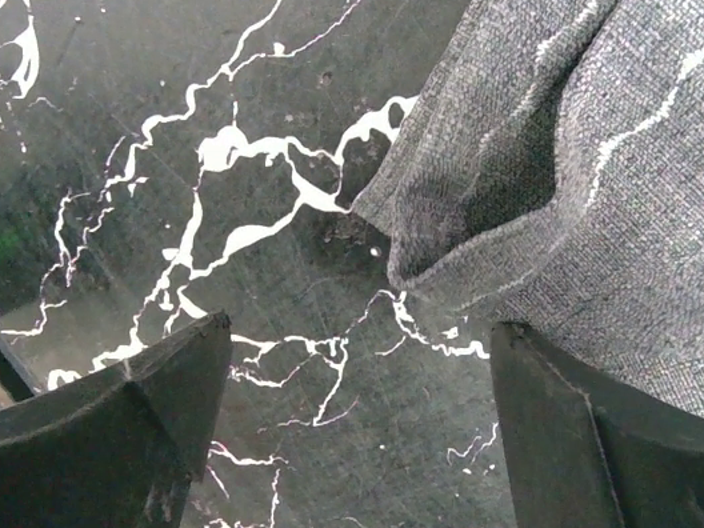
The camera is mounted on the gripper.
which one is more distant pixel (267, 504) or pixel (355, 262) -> Pixel (267, 504), by depth.
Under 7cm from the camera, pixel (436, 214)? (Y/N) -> N
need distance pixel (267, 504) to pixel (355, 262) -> It's about 12.4cm.
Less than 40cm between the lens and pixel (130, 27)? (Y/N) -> Y
